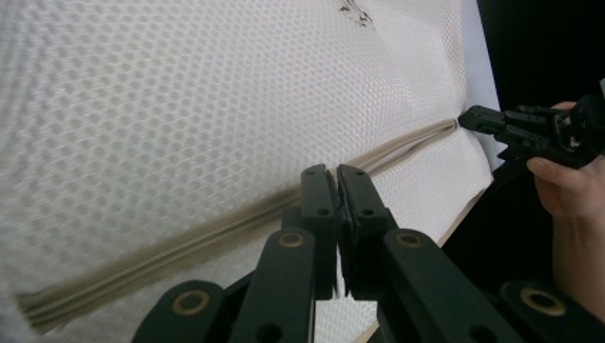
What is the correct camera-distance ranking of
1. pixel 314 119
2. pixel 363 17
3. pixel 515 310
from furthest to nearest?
pixel 363 17
pixel 314 119
pixel 515 310

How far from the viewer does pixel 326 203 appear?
86 millimetres

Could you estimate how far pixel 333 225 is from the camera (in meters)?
0.080

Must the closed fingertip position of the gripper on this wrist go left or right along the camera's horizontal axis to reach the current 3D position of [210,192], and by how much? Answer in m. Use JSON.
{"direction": "left", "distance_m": 0.047}

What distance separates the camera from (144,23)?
0.374 feet

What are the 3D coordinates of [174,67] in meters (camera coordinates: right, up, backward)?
(-0.050, 0.041, -0.120)

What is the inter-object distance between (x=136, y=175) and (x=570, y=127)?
390mm

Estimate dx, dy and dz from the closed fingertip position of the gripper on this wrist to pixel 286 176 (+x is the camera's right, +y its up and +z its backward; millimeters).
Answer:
(-17, 5, -31)

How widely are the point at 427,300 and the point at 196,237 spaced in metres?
0.071

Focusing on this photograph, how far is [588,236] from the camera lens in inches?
13.73

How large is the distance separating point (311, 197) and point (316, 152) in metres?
0.080

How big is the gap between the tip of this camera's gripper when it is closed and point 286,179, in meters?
0.036

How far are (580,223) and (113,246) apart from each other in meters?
0.450

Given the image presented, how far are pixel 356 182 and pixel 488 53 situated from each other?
22.54 inches

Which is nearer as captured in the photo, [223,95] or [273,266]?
[273,266]

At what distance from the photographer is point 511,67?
52.8 centimetres

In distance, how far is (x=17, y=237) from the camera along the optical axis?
8.4 centimetres

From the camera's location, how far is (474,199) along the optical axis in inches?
13.03

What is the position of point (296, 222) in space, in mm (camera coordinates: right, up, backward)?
(-2, -14, -87)

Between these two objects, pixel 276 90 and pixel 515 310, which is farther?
pixel 276 90

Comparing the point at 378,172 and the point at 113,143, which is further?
the point at 378,172

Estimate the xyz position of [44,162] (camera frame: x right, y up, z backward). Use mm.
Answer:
(-76, 3, -90)

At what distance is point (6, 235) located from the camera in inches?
3.27

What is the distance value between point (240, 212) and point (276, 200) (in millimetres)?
23

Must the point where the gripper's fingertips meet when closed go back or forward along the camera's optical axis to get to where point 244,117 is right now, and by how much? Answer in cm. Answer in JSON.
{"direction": "forward", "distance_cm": 2.6}

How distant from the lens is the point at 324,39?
187 millimetres

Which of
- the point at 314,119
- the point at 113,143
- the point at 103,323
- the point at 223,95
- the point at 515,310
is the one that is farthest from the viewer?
the point at 314,119
